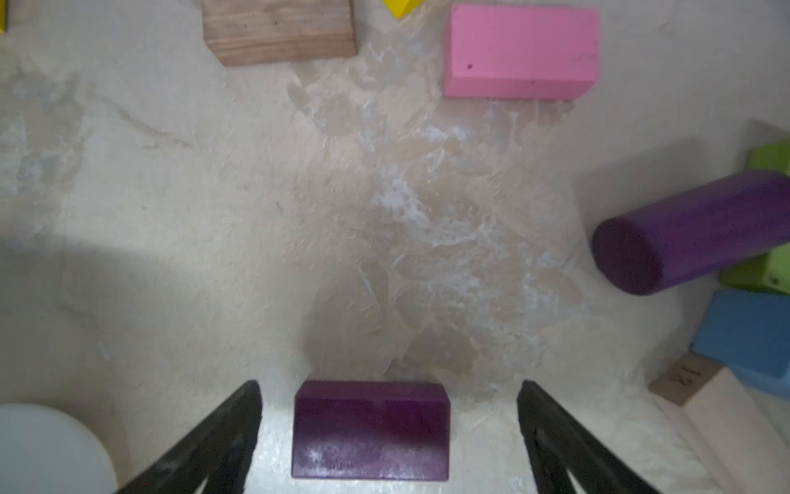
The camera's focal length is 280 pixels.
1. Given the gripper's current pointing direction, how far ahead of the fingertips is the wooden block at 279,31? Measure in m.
0.072 m
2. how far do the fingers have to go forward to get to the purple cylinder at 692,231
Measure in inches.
1.0 in
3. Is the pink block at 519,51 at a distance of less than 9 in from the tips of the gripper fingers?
yes
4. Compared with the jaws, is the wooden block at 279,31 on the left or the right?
left
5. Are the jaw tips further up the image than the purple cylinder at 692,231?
no
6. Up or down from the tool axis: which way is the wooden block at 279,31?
up
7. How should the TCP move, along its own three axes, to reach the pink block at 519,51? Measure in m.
right 0.051 m, up 0.103 m and forward 0.070 m
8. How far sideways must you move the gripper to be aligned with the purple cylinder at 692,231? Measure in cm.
right 10.4 cm
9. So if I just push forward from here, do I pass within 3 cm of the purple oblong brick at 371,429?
yes
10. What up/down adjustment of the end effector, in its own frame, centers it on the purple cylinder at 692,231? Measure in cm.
up 4.9 cm
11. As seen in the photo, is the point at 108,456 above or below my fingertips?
below
